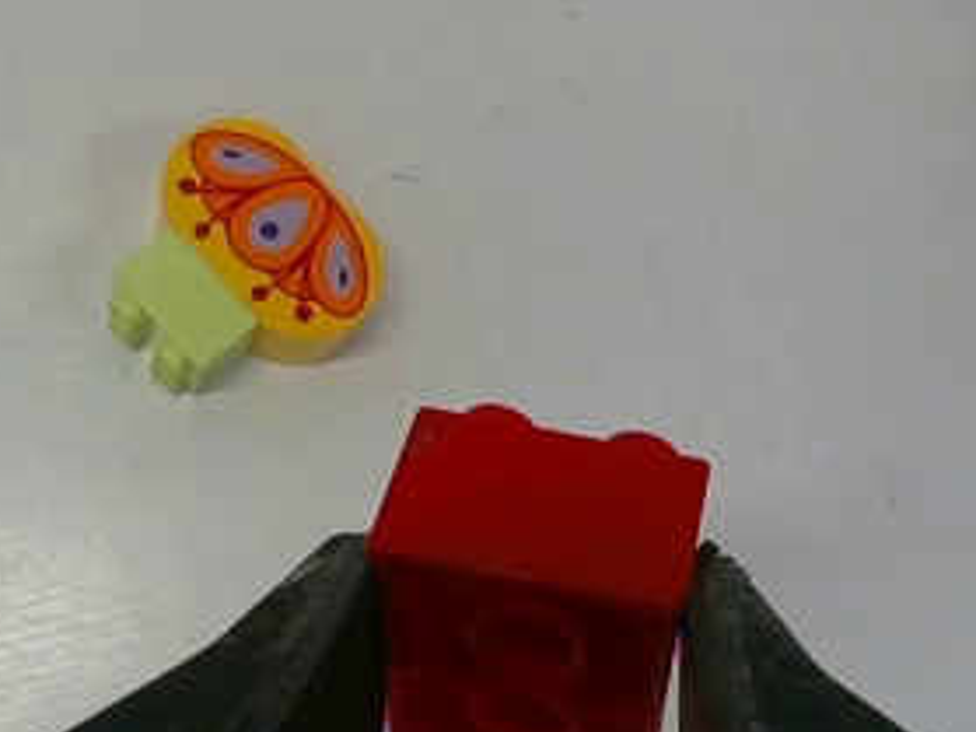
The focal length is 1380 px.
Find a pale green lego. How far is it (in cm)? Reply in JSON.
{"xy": [173, 306], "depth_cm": 33.5}
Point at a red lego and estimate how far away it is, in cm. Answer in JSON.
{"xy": [529, 551], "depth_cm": 13.6}
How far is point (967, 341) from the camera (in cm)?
44.5
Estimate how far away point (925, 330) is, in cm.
44.1
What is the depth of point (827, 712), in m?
0.10
